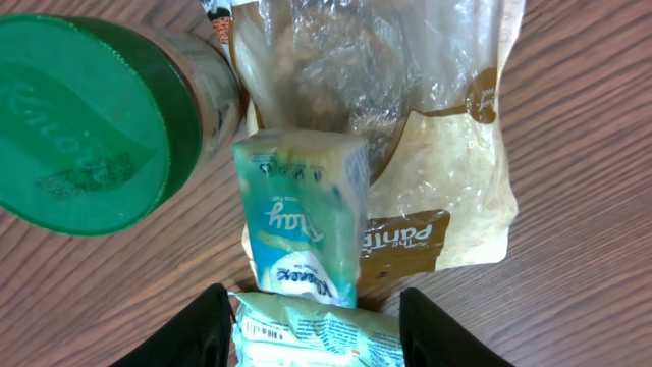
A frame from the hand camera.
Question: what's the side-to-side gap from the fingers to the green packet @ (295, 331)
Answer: left 1.7cm

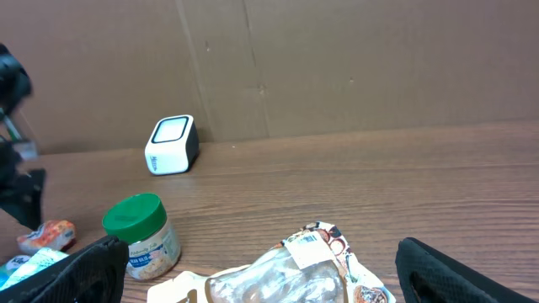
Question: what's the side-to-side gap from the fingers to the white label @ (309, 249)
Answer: right 4.3cm

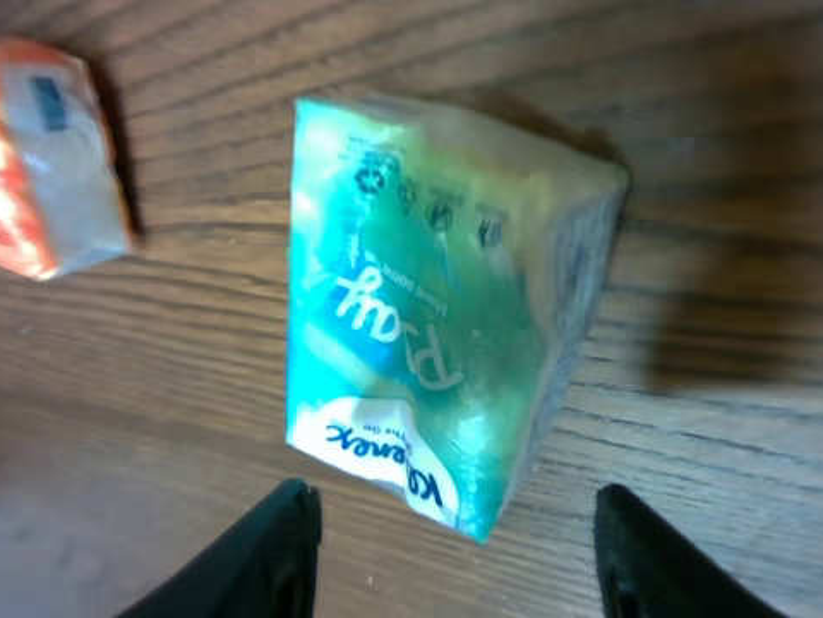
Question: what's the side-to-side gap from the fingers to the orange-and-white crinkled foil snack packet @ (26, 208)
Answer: left 10.1cm

